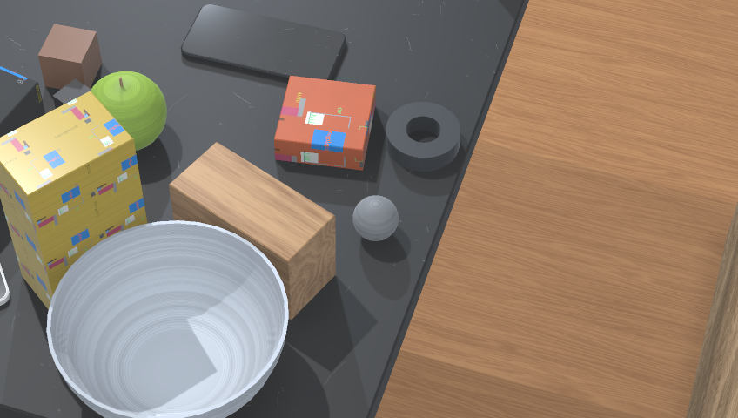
Operator: what is distance between the ball seen at (375, 218) and the box seen at (67, 188)
No need to be exact. Reply in plain English.
Robot: Straight-line distance, the ball seen at (375, 218) to the box seen at (67, 188): 0.3 meters.
Operator: Tell me whether the surface at (549, 277) is closer to the camera than the ball seen at (375, 218). Return a boolean.
Robot: false
Operator: Calculate the distance from the surface at (102, 387) to the surface at (0, 212). No need to be exact. Use a full sentence.
Robot: Measured point to point, the surface at (102, 387) and the surface at (0, 212) are 0.2 meters apart.
Operator: What's the depth of the surface at (305, 266) in this frame? No need to be exact. Use a full sentence.
Robot: The distance between the lens and the surface at (305, 266) is 1.3 meters.
Operator: hey which is further back, the box seen at (67, 188) or the surface at (0, 212)
Use a full sentence.
Robot: In terms of distance to the camera, between the box seen at (67, 188) and the surface at (0, 212) the larger belongs to the surface at (0, 212).
Operator: Checking: how far is the surface at (157, 349) from the surface at (115, 23)? No need to be exact. Use a full sentence.
Robot: In the real scene, the surface at (157, 349) and the surface at (115, 23) are separated by 0.4 meters, point to point.
